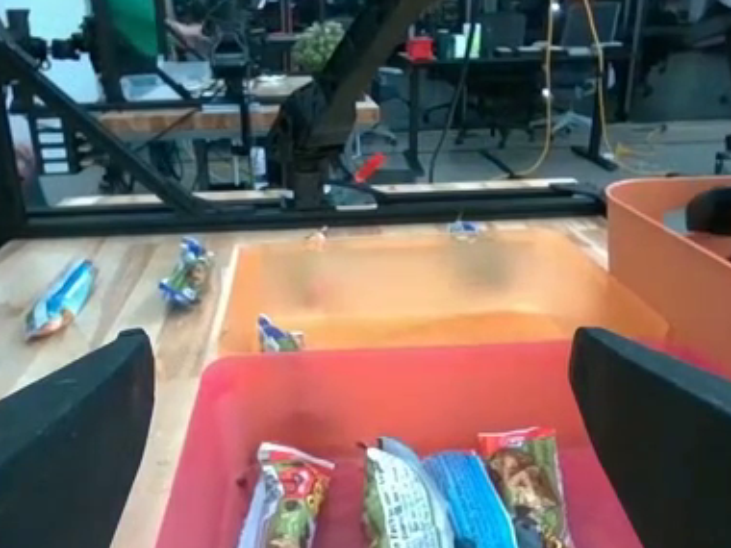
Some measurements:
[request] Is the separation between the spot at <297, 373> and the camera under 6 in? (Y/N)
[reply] N
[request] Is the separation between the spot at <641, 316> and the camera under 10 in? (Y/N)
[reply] N
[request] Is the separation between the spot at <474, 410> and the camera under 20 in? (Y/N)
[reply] Y
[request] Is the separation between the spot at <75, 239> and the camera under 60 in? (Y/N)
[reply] Y
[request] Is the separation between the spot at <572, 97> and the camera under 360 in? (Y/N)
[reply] Y
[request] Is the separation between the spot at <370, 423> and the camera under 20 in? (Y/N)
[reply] Y
